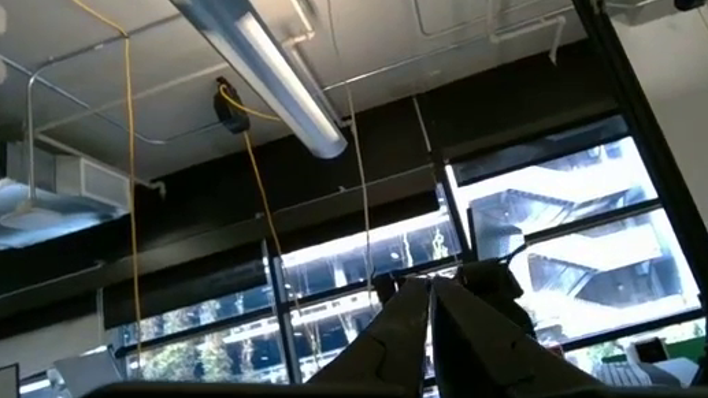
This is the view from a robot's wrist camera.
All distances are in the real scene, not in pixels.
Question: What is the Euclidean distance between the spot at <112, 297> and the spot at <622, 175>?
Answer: Roughly 3953 mm.

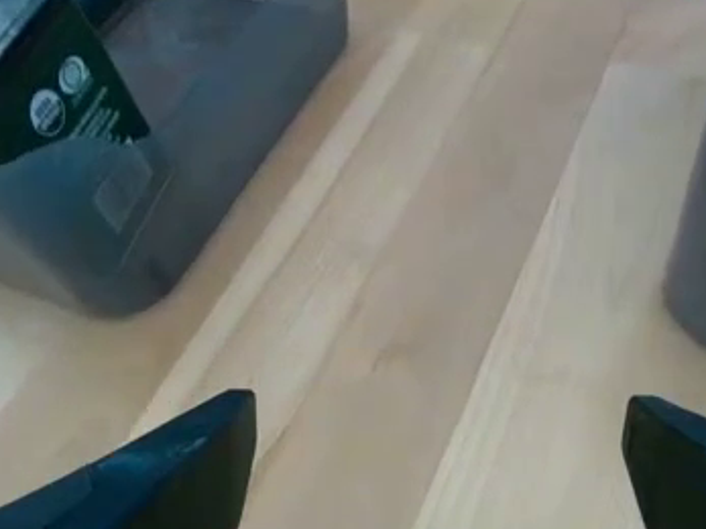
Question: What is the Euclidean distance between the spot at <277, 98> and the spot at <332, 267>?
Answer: Roughly 76 mm.

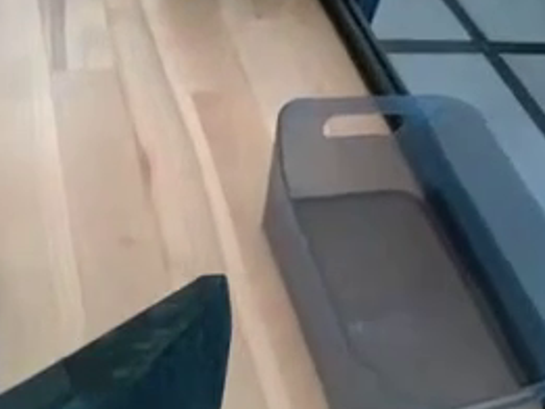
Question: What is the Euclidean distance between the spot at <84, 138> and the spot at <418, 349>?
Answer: Roughly 249 mm.

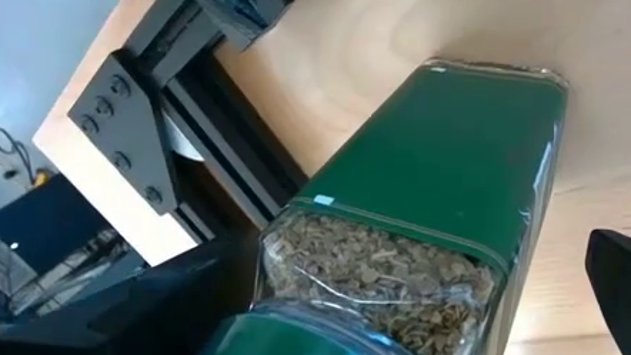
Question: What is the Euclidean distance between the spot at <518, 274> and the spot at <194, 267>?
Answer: Roughly 60 mm.

